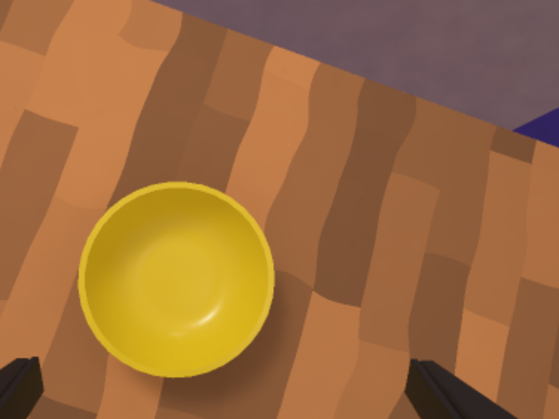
What distance is there between the spot at pixel (147, 401) and the spot at pixel (202, 314) (inches)? Roughly is fine.

2 inches

For the log: distance between the bowl at (176, 280) and the spot at pixel (385, 248)?
(A) 3 inches (B) 5 inches

B

Estimate depth: the bowl at (176, 280).
(A) 2 inches (B) 4 inches (C) 8 inches

C

From where this photo was taken, how far away is the spot at pixel (262, 250)?
(A) 17 inches (B) 4 inches (C) 37 inches (D) 8 inches

D

